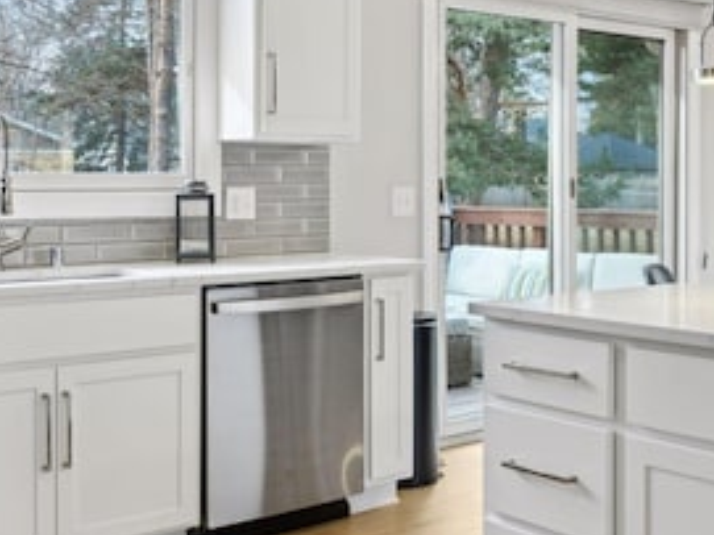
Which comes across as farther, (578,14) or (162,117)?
(578,14)

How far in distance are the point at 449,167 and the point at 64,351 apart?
206 centimetres

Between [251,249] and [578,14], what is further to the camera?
[578,14]

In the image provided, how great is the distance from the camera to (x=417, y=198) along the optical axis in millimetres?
4678

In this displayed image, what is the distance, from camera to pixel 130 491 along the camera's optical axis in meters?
3.47

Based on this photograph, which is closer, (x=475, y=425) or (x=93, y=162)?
(x=93, y=162)

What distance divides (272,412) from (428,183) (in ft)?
4.54

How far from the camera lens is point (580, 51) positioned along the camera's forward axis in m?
5.26

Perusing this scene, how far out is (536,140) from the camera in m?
5.15

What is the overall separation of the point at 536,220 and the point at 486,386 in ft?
8.50

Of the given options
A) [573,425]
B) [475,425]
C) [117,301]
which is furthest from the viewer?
[475,425]

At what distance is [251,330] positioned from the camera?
3662 mm

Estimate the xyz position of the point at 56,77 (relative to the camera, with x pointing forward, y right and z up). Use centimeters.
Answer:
(390, -99, 64)

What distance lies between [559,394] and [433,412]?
6.41ft

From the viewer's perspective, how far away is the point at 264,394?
3703 mm

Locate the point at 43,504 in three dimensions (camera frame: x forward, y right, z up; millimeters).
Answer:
(3317, -854, -649)

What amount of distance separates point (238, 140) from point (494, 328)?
175 cm

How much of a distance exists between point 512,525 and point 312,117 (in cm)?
195

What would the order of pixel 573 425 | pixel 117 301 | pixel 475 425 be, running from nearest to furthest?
pixel 573 425 → pixel 117 301 → pixel 475 425

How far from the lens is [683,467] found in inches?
85.2

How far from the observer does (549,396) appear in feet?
8.10

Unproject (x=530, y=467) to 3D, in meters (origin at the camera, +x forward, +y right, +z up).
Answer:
(2.52, 0.39, -0.44)

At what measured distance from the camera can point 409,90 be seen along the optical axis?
4.61 m
